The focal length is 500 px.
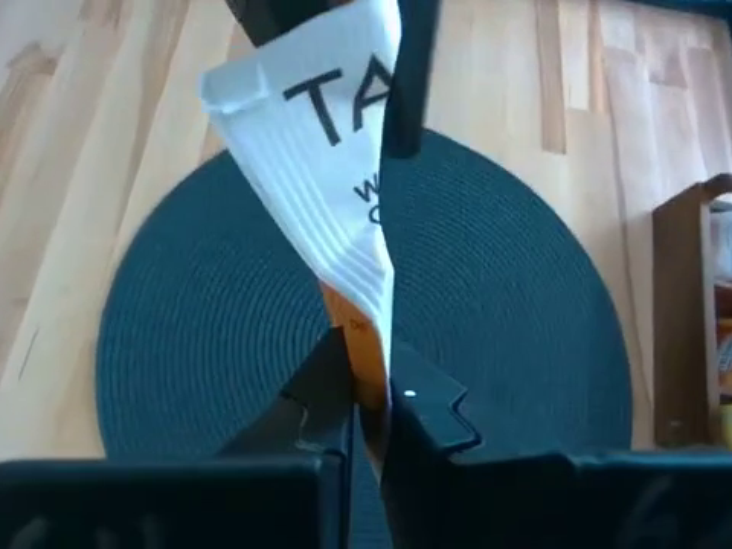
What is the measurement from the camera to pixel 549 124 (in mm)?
458

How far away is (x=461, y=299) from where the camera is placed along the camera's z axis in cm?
38.0

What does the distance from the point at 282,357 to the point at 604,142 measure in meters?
0.34

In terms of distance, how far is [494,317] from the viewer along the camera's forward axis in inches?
14.98

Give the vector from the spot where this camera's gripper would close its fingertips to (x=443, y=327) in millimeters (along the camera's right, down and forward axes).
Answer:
(54, 20, 260)

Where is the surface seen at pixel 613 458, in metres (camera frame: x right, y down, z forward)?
(0.018, 0.013, 0.038)

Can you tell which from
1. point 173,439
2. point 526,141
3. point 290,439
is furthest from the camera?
point 526,141

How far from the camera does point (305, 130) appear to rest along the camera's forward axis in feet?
0.26

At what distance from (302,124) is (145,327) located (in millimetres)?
293

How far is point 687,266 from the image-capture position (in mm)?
392

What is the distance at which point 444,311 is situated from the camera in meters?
0.38

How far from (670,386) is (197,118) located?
0.41 metres

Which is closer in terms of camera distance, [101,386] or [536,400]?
[101,386]

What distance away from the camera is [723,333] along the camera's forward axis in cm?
39.2

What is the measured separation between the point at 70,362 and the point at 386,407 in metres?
0.31

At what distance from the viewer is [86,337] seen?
321mm

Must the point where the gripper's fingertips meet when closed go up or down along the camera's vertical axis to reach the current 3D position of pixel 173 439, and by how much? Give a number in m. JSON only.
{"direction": "down", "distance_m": 0.088}

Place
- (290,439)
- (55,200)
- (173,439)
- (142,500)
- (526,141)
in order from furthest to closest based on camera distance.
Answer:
(526,141), (55,200), (173,439), (290,439), (142,500)

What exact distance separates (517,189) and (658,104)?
0.19m

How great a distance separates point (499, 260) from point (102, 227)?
301 millimetres

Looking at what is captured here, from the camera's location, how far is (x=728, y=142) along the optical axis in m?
0.49

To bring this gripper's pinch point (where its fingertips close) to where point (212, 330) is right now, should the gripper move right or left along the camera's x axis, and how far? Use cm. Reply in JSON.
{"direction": "left", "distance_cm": 10.7}

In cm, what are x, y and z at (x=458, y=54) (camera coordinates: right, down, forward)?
(8.4, -20.4, 46.7)

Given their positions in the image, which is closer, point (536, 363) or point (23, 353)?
point (23, 353)

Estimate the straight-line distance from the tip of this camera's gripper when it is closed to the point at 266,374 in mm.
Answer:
241

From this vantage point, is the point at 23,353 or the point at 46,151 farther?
the point at 46,151

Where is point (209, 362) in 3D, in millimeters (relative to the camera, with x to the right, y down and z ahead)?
(-106, 60, 330)
